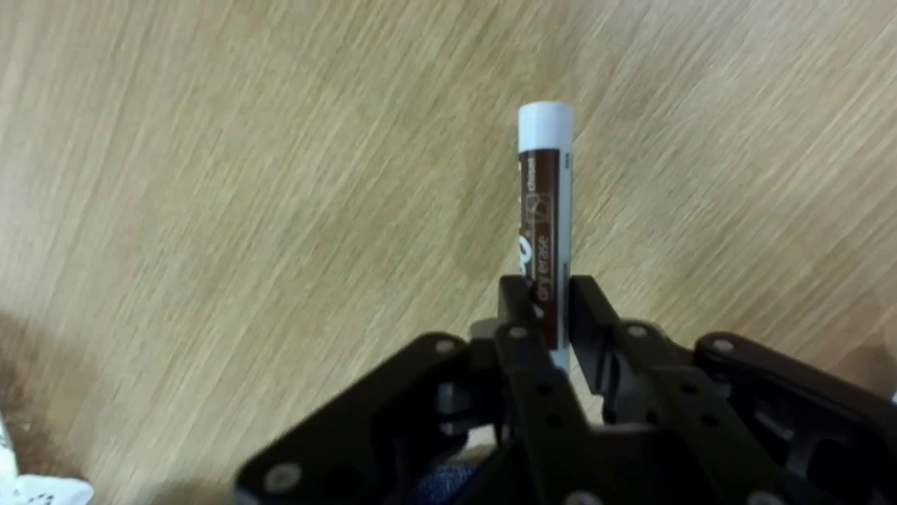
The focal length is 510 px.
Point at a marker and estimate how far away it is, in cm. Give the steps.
Position in the image: (542, 211)
Opposite edges: (520, 236), (570, 236)
Span in pixels = 570 - 520 = 50 px
Physical span ~ 1.6 cm
Distance from the camera = focal length * physical span / span in pixels = 510 * 1.6 / 50 = 16.3 cm
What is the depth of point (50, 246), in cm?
20.7
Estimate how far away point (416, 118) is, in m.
0.18
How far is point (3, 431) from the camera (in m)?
0.23
